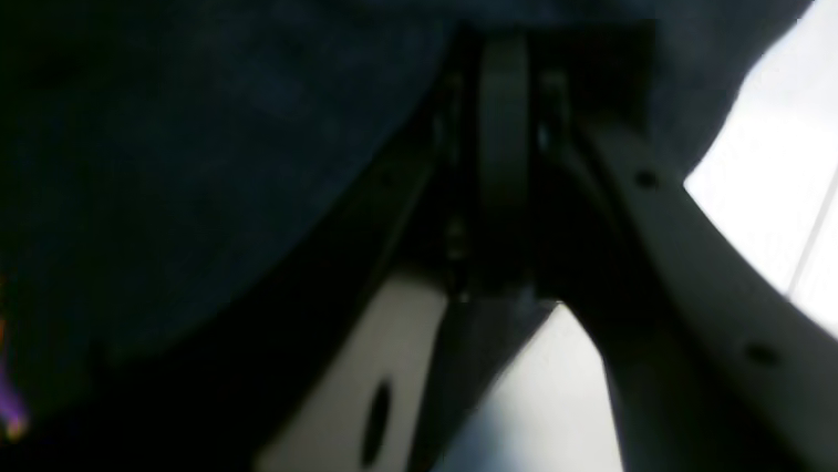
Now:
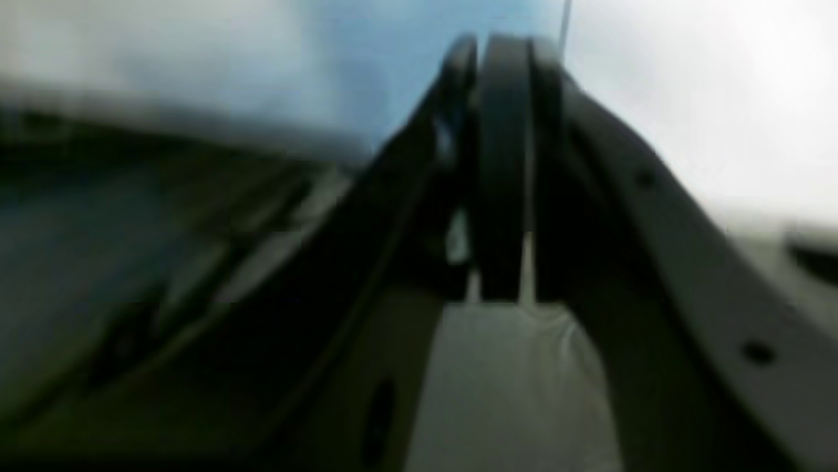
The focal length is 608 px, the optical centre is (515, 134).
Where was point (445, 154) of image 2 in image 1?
on the gripper
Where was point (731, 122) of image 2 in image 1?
out of view
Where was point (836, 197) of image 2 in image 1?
out of view
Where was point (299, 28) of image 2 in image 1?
out of view
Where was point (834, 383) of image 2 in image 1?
on the gripper
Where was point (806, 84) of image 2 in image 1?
out of view
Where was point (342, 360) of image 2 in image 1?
on the gripper
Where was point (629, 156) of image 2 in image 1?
on the gripper
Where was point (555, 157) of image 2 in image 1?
on the gripper
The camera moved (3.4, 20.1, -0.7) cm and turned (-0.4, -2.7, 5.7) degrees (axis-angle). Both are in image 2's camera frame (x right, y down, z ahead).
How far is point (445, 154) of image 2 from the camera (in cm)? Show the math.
In image 1: it moves with the camera, so can't triangulate
Depth ≈ 8.9 cm
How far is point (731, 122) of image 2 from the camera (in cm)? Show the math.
In image 1: out of view, so can't triangulate
Depth ≈ 19.0 cm
